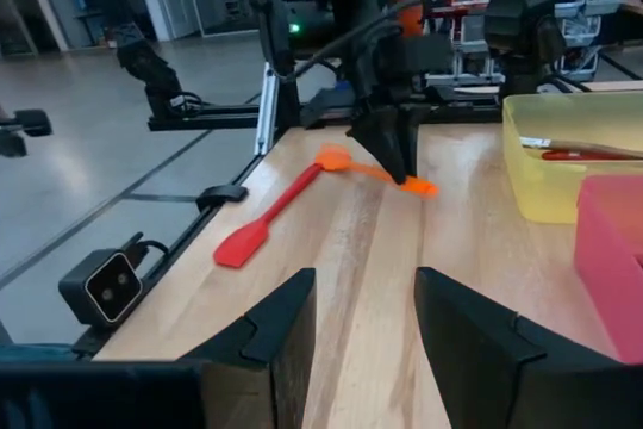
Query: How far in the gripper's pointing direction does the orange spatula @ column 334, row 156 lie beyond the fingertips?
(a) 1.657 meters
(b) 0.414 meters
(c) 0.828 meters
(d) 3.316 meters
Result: b
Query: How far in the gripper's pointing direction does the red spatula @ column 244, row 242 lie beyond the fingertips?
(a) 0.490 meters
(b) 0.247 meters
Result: b
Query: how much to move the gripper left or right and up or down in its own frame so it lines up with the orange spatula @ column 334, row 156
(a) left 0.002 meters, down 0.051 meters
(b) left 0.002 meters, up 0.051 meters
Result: a
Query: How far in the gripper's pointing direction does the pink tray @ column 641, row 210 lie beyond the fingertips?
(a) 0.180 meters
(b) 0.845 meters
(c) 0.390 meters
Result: a
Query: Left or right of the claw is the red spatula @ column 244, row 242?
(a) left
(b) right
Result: a
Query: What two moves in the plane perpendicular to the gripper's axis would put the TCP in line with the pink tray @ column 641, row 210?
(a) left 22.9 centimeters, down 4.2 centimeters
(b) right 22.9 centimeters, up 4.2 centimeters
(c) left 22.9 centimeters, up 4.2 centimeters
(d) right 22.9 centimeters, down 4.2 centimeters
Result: d
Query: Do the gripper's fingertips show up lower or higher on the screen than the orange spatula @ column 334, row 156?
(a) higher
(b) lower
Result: b
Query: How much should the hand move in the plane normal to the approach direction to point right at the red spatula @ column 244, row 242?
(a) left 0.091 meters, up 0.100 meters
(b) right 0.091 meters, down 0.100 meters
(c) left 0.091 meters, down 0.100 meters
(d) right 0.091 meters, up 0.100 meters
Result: c
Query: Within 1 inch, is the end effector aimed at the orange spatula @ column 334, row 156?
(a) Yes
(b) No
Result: b
